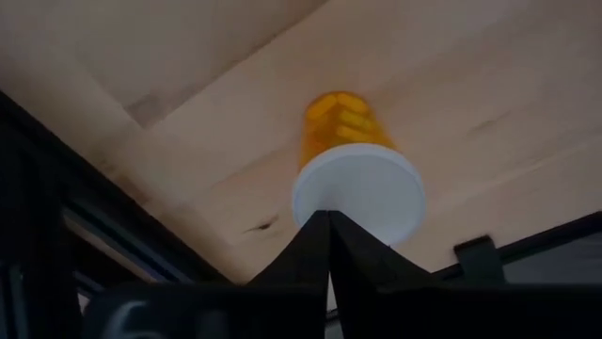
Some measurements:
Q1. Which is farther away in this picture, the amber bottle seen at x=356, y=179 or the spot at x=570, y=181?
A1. Looks like the spot at x=570, y=181.

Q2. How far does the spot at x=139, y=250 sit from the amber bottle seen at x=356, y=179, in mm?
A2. Somewhere around 146 mm.

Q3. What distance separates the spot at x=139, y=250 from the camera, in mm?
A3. That's 180 mm.

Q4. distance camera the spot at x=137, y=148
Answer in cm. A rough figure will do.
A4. The spot at x=137, y=148 sits about 16 cm away.

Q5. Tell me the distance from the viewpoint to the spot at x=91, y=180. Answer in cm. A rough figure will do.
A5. The camera is 17 cm from the spot at x=91, y=180.

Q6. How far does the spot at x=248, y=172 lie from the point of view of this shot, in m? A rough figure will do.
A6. Roughly 0.16 m.

